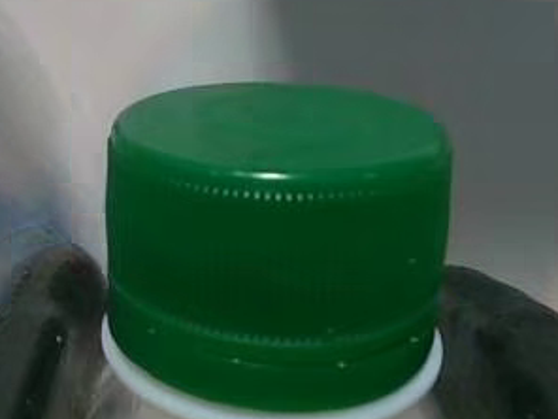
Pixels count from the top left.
[request] narrower than 4.5 centimeters, the green cap @ (278, 212)? Answer yes or no.
[reply] Yes.
[request] Please tell me the depth of the green cap @ (278, 212) as seen from the camera.
[reply] Approx. 5.9 centimeters.
[request] Camera-to-bottle @ (298, 402) range?
[reply] Approx. 6.7 centimeters.
[request] Work out how far the bottle @ (298, 402) is from the green cap @ (278, 212).
[reply] Approx. 1.9 centimeters.
